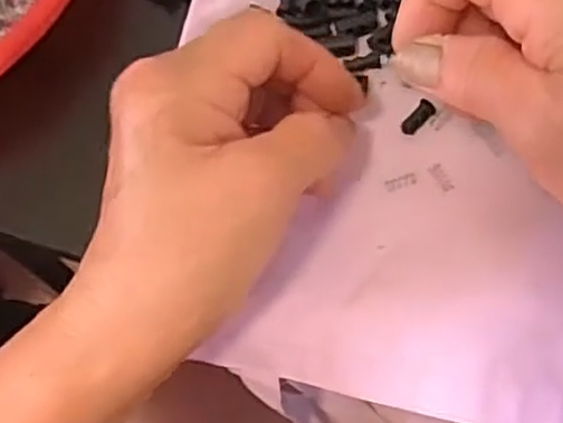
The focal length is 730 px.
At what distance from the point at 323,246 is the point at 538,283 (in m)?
0.086

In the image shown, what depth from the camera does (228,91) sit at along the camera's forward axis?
0.243 meters

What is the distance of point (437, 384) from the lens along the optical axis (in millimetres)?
272

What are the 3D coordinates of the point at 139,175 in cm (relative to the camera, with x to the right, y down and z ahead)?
(-4.0, -1.1, 23.2)

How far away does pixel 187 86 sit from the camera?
0.760 ft

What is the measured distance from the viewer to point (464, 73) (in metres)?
0.221

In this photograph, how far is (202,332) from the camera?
0.799ft

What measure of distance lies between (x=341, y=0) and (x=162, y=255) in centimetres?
15.9

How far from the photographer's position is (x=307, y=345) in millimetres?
285

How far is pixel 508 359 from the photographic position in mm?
268

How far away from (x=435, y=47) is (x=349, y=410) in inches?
8.34

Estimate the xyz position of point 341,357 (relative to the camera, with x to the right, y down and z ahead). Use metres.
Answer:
(0.025, 0.056, 0.281)

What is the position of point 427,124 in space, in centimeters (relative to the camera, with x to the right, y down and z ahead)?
(6.4, -3.7, 30.7)

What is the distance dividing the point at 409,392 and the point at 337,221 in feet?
0.240

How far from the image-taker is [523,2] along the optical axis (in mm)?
189

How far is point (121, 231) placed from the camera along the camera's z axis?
23.6 centimetres

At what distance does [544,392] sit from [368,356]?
0.225 feet

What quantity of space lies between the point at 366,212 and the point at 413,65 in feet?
0.252

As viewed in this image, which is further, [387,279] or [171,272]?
[387,279]
